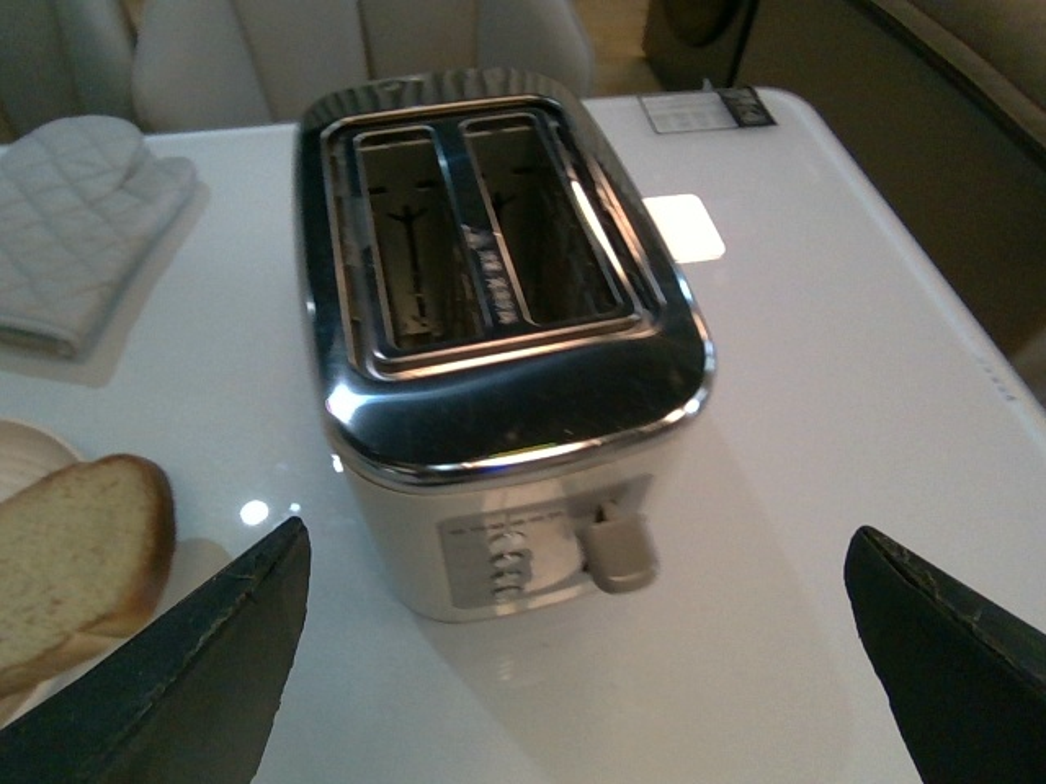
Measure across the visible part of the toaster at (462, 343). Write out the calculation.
Real size ≈ 14.5 cm
Edges: (318, 370), (694, 302)
Apparent size = sqrt((694 - 318)^2 + (370 - 302)^2) = 382 px
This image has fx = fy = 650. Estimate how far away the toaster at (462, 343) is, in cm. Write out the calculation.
Distance from the camera = focal length * real size / apparent size = 650 * 14.5 / 382 = 24.7 cm
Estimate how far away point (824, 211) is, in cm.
60.4
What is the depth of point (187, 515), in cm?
40.0
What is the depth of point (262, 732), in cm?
8.6
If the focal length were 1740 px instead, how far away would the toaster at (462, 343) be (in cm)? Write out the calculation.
Distance from the camera = focal length * real size / apparent size = 1740 * 14.5 / 382 = 66.0 cm
